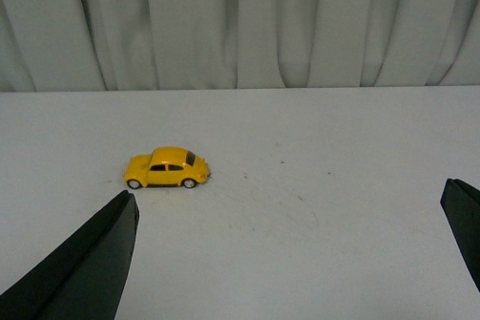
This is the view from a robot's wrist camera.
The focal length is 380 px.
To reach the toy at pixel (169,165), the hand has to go left.
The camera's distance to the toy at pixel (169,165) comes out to 43.9 cm.
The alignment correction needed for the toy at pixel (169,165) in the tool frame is 9.4 cm to the left and 20.8 cm down.
